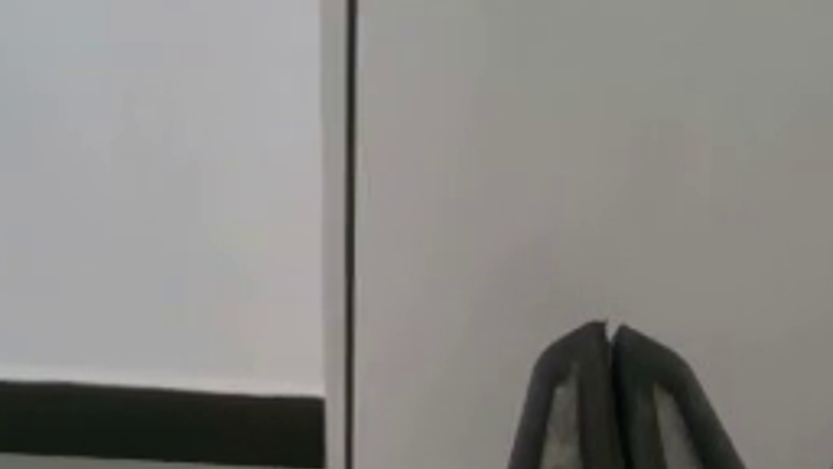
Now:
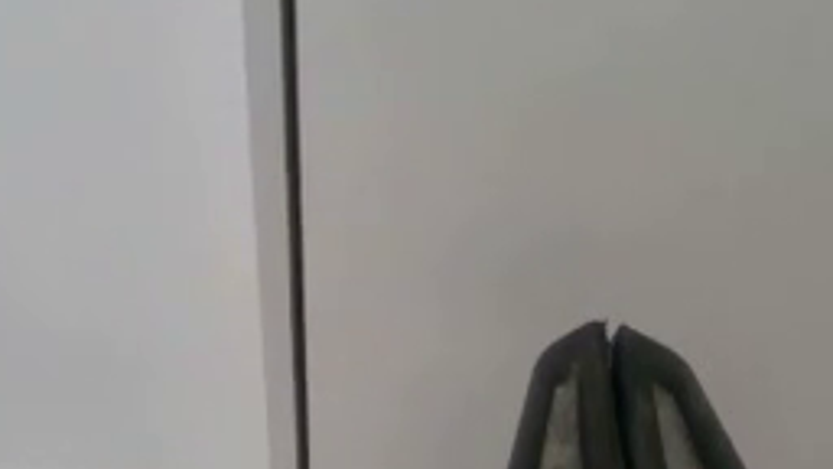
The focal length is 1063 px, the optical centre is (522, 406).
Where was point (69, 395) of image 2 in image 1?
[135, 293]
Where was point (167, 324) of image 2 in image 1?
[227, 225]
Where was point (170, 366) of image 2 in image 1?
[229, 266]
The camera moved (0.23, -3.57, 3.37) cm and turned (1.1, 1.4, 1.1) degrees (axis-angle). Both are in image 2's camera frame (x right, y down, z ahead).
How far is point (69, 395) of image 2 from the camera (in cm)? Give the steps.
In image 1: (135, 293)
Lens distortion: small
Corrected for the turn = (135, 293) rotated by (-1.1, -1.4, -1.1) degrees = (104, 320)
Parallax in y = 320 - 395 = -75 px
Pixels from centre = 320 - 406 = -86 px
Depth = (focal length × move down - pixels from centre × move ahead) / parallax = (1063 × (-3.57) - (-86) × 3.37) / (-75) = (-3794.91 - (-289.82)) / (-75) = -3505.09 / (-75) = 46.7 cm
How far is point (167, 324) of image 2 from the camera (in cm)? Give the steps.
In image 1: (227, 225)
Lens distortion: small
Corrected for the turn = (227, 225) rotated by (-1.1, -1.4, -1.1) degrees = (197, 251)
Parallax in y = 251 - 324 = -73 px
Pixels from centre = 251 - 406 = -155 px
Depth = (focal length × move down - pixels from centre × move ahead) / parallax = (1063 × (-3.57) - (-155) × 3.37) / (-73) = (-3794.91 - (-522.35)) / (-73) = -3272.56 / (-73) = 44.8 cm
